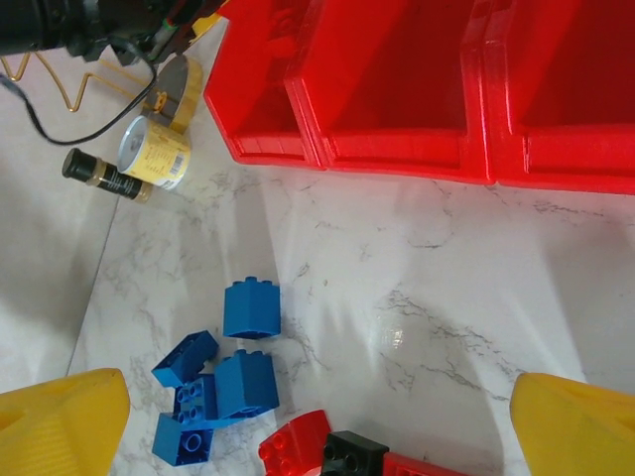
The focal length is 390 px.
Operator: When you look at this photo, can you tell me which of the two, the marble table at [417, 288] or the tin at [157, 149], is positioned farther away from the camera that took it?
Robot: the tin
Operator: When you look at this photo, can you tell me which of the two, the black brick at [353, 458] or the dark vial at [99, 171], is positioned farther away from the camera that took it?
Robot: the dark vial
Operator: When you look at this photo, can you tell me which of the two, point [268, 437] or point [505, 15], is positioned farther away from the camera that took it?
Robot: point [268, 437]
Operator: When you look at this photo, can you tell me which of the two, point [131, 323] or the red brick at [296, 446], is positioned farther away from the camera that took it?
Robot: point [131, 323]
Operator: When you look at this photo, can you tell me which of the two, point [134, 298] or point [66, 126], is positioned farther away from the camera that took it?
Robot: point [66, 126]
